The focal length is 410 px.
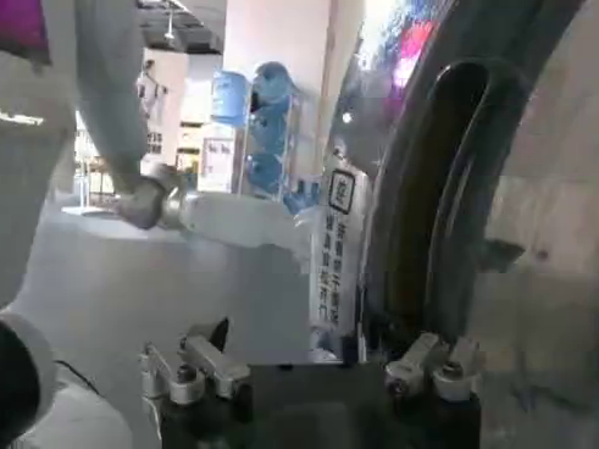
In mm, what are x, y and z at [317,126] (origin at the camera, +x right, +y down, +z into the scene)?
(168, -920, 3824)

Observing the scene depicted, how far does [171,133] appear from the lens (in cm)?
392.0

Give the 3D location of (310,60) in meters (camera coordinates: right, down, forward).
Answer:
(0.098, -1.511, 3.756)

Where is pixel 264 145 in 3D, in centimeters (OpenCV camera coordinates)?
(-31.5, -69.0, 357.2)

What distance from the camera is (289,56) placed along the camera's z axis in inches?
147.19

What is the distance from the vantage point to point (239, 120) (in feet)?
11.623

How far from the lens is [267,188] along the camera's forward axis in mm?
3601

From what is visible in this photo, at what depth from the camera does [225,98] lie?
352.0 centimetres

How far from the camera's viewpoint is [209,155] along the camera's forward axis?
11.650 feet

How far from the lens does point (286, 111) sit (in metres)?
3.564

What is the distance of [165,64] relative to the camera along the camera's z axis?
12.563 ft

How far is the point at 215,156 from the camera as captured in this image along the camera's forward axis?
355.4 centimetres
